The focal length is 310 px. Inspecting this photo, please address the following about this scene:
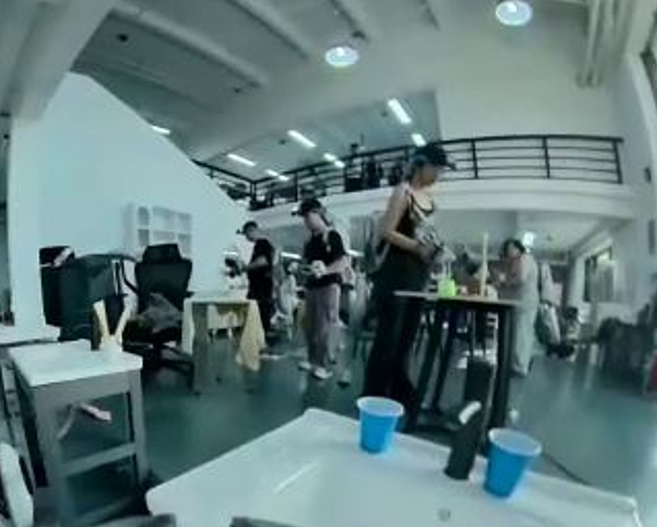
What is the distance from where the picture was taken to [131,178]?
138.70 inches

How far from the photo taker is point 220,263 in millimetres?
4858

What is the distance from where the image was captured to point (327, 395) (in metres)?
2.147

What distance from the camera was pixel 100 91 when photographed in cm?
319.1

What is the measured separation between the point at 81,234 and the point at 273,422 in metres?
3.016

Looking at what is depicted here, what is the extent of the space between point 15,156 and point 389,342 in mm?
3252

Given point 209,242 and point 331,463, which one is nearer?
point 331,463

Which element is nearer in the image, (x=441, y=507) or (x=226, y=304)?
(x=441, y=507)

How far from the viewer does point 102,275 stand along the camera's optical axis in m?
2.071

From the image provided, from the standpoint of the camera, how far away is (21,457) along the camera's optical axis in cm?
65.4

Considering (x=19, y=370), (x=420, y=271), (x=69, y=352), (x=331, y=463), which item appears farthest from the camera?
(x=420, y=271)

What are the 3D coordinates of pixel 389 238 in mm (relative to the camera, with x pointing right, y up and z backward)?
(333, 138, -1850)

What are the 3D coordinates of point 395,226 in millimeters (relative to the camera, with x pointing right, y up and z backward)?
(370, 208, -1871)

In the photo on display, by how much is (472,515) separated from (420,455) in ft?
0.461

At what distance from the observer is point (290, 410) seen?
178.9 cm

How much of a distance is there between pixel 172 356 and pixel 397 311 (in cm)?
180.5

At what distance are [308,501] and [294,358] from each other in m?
3.044

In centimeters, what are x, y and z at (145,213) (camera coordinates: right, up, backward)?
(-226.9, 77.1, -366.7)

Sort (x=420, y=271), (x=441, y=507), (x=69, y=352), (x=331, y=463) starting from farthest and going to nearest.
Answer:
(x=420, y=271), (x=69, y=352), (x=331, y=463), (x=441, y=507)

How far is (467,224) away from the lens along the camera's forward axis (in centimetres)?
591.1

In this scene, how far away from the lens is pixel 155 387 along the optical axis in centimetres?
189.5

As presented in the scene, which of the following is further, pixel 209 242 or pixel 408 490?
pixel 209 242

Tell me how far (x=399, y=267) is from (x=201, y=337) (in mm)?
1404
